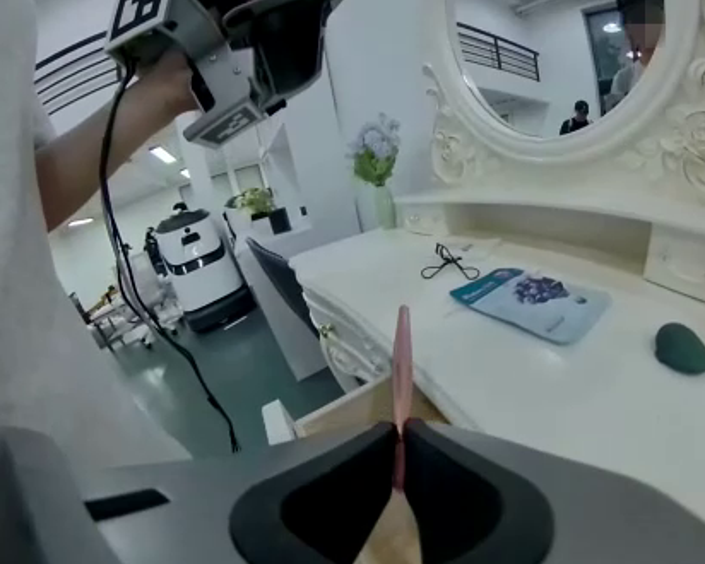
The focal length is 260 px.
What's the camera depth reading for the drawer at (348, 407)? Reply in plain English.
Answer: Around 26.7 cm.
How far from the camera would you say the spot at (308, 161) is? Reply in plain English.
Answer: It's 115.7 cm away.
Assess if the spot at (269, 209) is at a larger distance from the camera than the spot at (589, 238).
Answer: Yes.
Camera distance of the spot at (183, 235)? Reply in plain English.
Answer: I'd say 222.3 cm.
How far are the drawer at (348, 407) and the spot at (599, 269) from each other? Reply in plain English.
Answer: The distance is about 37.6 cm.
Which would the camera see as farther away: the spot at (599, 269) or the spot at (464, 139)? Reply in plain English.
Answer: The more distant is the spot at (464, 139).
